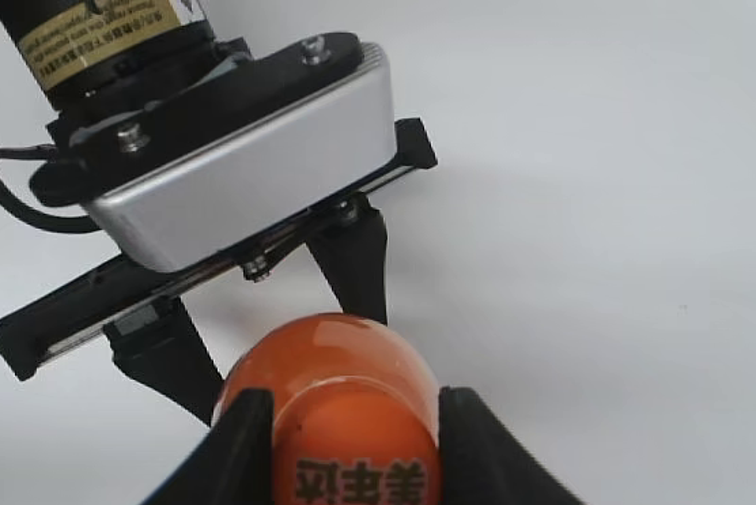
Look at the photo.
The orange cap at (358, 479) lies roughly 1.2 centimeters from the fingertips.
